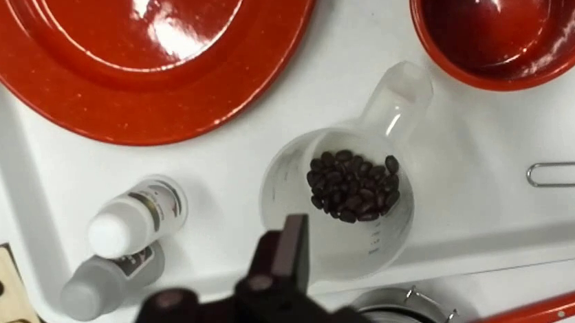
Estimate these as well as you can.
depth reading for the point at [30, 104] (cm): 37
depth reading for the point at [93, 245] (cm): 31
depth reading for the point at [244, 140] (cm): 36
